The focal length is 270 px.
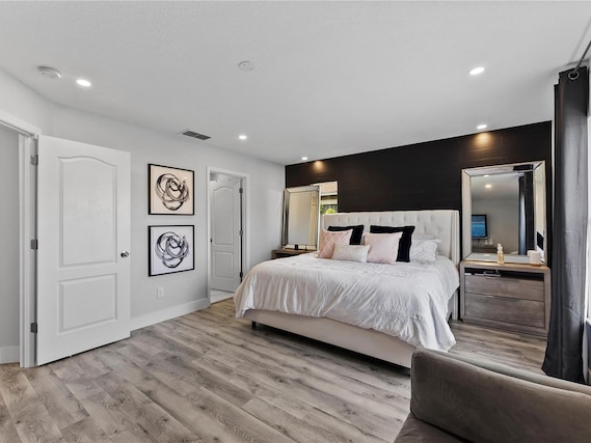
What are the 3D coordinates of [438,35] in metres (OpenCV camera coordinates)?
(0.92, -1.20, 1.82)

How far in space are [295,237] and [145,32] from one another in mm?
4237

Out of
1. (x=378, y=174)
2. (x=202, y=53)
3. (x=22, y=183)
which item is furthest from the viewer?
(x=378, y=174)

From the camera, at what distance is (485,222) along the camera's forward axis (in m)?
3.81

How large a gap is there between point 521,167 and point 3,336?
5921 mm

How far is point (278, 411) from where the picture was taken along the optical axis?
6.06ft

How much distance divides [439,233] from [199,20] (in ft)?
12.3

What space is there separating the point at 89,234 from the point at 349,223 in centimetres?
364

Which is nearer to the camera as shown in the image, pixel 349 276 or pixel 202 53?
pixel 202 53

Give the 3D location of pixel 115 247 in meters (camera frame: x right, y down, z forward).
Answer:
(-1.98, 0.29, 2.92)

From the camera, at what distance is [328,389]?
6.90 feet

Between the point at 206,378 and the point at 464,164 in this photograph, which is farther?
the point at 464,164

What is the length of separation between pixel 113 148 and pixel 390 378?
368 centimetres

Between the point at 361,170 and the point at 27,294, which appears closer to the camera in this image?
the point at 27,294

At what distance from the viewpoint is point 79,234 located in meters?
2.64

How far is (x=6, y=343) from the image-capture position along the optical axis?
2402mm

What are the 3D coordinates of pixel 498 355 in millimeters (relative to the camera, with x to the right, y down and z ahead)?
(1916, 1275, 2696)

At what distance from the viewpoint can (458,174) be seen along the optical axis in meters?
3.98

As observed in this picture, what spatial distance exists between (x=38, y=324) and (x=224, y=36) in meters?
2.88

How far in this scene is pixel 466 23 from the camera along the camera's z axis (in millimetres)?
1723

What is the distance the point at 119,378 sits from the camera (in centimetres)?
219

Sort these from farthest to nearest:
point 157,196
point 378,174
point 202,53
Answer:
point 378,174 > point 157,196 > point 202,53

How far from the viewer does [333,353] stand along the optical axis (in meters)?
2.70
